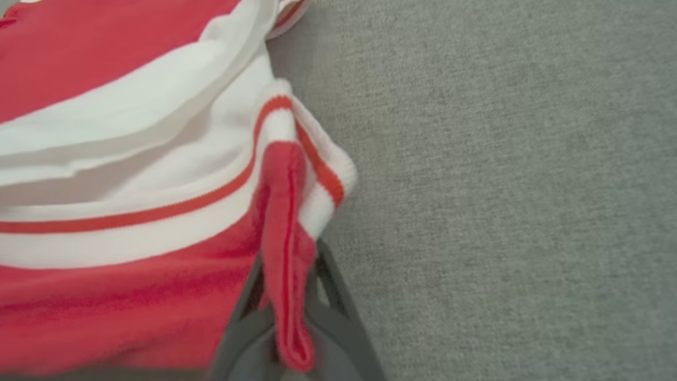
How far is point [470, 79] from where the picture was taken? Reply in plain English. Around 17.3 cm.
How far away from the viewer does point [159, 4] sit? Reply in plain English. Around 22.2 cm.
How far away does point [393, 82] sit from the point where this was shot? Reply in plain English. That's 17.7 cm.
Work out how much farther point [368, 258] lies from the camera than point [263, 325] does. Reply in plain English. Looks like 6.4 cm.
Is point [445, 331] nearer than 7 cm to the camera or not? Write 1 for yes and 0 for no. 0
